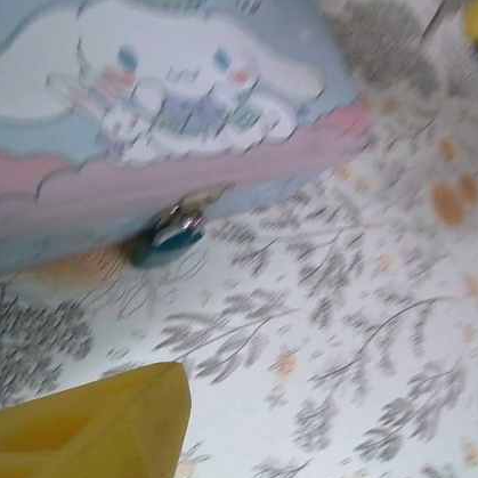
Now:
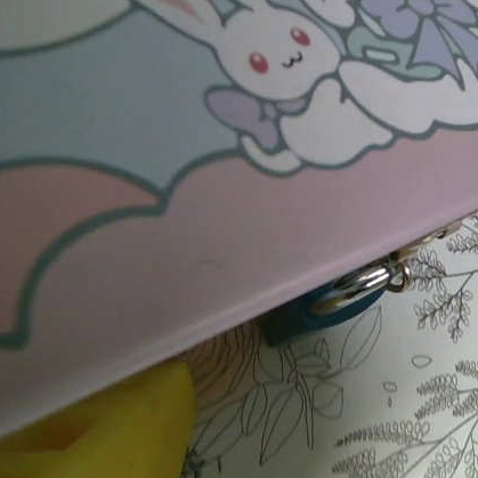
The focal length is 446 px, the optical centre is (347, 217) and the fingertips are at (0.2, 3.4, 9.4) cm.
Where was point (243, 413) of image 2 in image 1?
[111, 291]
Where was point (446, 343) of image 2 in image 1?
[249, 277]
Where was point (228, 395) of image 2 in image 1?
[103, 280]
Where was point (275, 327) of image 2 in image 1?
[135, 252]
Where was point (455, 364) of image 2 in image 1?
[254, 289]
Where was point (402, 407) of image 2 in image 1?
[213, 306]
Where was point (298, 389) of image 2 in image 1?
[147, 284]
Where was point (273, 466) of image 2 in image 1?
[125, 321]
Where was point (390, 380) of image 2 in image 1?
[207, 290]
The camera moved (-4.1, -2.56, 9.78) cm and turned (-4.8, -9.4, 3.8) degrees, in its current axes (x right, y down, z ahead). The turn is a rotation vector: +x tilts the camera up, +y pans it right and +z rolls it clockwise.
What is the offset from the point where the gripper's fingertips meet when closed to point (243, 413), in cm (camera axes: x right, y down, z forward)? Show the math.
In image 1: (111, 291)
Lens distortion: small
Corrected for the turn = (111, 291) rotated by (4.8, 9.4, -3.8) degrees = (204, 261)
Shift in y = 261 - 413 = -152 px
Pixels from centre = 261 - 217 = 44 px
Depth = (focal length × move down - pixels from centre × move ahead) / shift = (446 × (-2.56) - 44 × 9.78) / (-152) = (-1141.76 - 430.32) / (-152) = -1572.08 / (-152) = 10.3 cm
Right of the camera = (x - centre x) × depth / focal length = (243 - 347) × 10.3 / 446 = -2.4 cm
Down from the camera = (y - centre y) × depth / focal length = (413 - 217) × 10.3 / 446 = 4.5 cm
Offset = (right, down, depth) - fingertips = (-2.4, 4.5, 10.3) - (0.2, 3.4, 9.4) = (-2.6, 1.1, 0.9) cm
Between the fingers? maybe
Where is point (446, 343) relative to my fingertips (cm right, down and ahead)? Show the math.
In image 1: (249, 277)
Lens distortion: small
Corrected for the turn = (249, 277) rotated by (4.8, 9.4, -3.8) degrees = (327, 242)
Shift in x = 327 - 446 = -119 px
Pixels from centre = 327 - 347 = -20 px
Depth = (focal length × move right - pixels from centre × move ahead) / shift = (446 × (-4.1) - (-20) × 9.78) / (-119) = (-1828.6 - (-195.6)) / (-119) = -1633 / (-119) = 13.7 cm
Right of the camera = (x - centre x) × depth / focal length = (446 - 347) × 13.7 / 446 = 3.0 cm
Down from the camera = (y - centre y) × depth / focal length = (343 - 217) × 13.7 / 446 = 3.9 cm
Offset = (right, down, depth) - fingertips = (3.0, 3.9, 13.7) - (0.2, 3.4, 9.4) = (2.8, 0.5, 4.3) cm
Between the fingers? no
